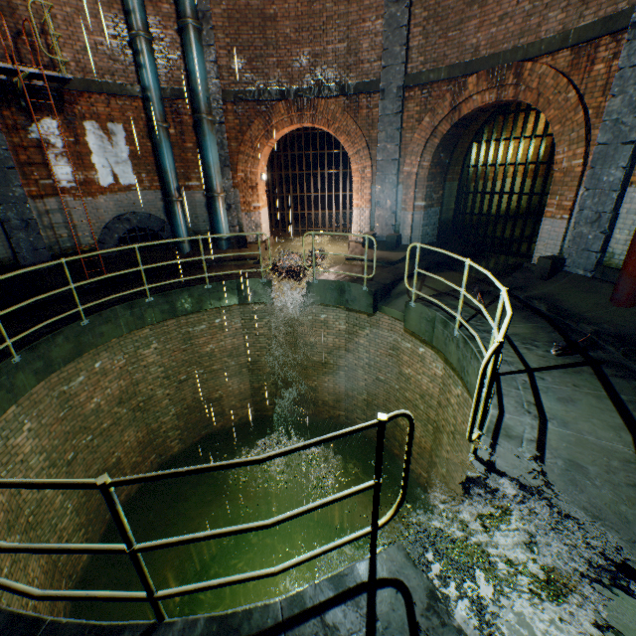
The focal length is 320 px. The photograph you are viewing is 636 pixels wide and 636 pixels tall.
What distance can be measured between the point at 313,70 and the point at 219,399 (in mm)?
10457

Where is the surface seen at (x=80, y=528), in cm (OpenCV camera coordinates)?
(-505, 448, 677)

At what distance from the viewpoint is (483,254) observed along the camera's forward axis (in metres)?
11.2

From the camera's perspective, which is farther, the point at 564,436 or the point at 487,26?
the point at 487,26

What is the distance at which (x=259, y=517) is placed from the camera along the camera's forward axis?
504 inches

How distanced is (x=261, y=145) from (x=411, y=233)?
5676 mm

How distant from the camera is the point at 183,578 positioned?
427 inches

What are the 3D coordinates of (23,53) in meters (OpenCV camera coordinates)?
(-6.87, -6.17, 7.41)

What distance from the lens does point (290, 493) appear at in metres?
12.6

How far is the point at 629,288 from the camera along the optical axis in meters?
5.39

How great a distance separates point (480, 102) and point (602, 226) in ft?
14.0

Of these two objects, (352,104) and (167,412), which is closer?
(167,412)

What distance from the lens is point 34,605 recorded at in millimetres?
5141

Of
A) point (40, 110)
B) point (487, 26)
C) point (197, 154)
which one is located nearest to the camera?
point (487, 26)

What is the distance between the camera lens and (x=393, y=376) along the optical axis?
8.52 metres

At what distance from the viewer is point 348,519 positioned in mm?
12312

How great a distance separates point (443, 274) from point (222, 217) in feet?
23.8

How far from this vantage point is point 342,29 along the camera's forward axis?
8.97 metres

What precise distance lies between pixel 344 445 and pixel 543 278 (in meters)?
7.72

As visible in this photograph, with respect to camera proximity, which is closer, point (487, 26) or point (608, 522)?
point (608, 522)

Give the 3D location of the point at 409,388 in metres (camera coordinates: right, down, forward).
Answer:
(2.30, 1.76, 7.97)

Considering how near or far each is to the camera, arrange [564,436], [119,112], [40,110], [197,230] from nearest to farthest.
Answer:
[564,436], [40,110], [119,112], [197,230]

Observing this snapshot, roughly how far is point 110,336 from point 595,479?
824 centimetres
